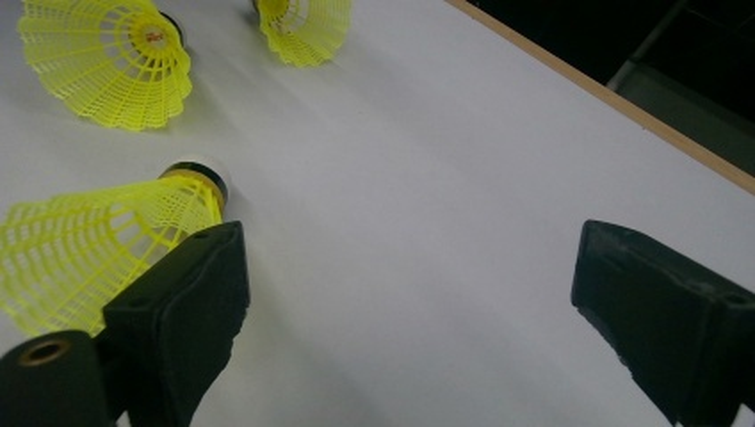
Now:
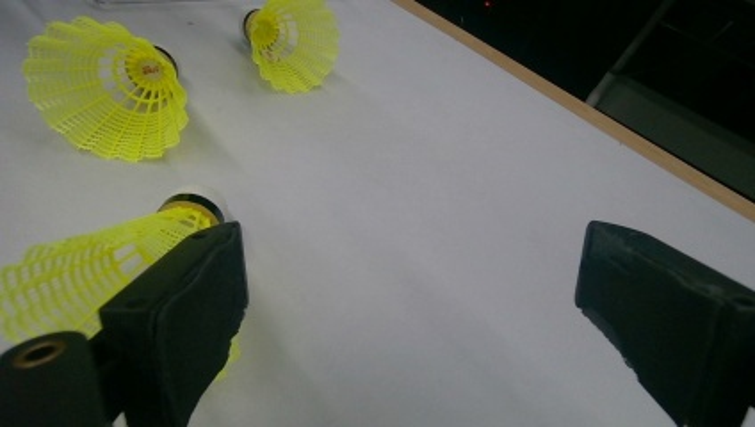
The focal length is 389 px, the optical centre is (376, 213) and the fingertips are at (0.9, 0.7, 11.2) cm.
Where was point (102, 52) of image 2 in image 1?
[103, 15]
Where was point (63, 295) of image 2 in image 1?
[55, 262]
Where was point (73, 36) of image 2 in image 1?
out of view
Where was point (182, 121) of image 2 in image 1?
[186, 89]
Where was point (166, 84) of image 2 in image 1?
[170, 52]
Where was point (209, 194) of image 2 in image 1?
[212, 164]
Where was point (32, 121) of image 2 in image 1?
[31, 86]
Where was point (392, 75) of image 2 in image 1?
[406, 52]
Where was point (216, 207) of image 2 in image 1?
[219, 177]
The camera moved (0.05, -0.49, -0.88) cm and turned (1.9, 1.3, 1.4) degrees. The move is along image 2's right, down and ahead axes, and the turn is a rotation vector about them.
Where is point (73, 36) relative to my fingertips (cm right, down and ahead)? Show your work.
Match in image 1: out of view, so can't triangulate
Depth by eye ≈ 17.1 cm
Right of the camera ≈ -13.5 cm
Down from the camera ≈ -7.9 cm
Offset = (right, down, depth) - fingertips = (-13.5, -7.9, 17.1) - (0.9, 0.7, 11.2) = (-14.4, -8.6, 5.9) cm
Between the fingers? no
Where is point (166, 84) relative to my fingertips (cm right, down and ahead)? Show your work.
Match in image 1: (170, 52)
Lens distortion: small
Corrected for the turn = (170, 52) rotated by (-1.9, -1.3, -1.4) degrees = (158, 70)
Shift in y = 70 - 84 = -14 px
Pixels from centre = 70 - 213 = -143 px
Depth = (focal length × move down - pixels from centre × move ahead) / shift = (389 × (-0.49) - (-143) × (-0.88)) / (-14) = (-190.61 - 125.84) / (-14) = -316.45 / (-14) = 22.6 cm
Right of the camera ≈ -12.4 cm
Down from the camera ≈ -7.6 cm
Offset = (right, down, depth) - fingertips = (-12.4, -7.6, 22.6) - (0.9, 0.7, 11.2) = (-13.3, -8.3, 11.4) cm
Between the fingers? no
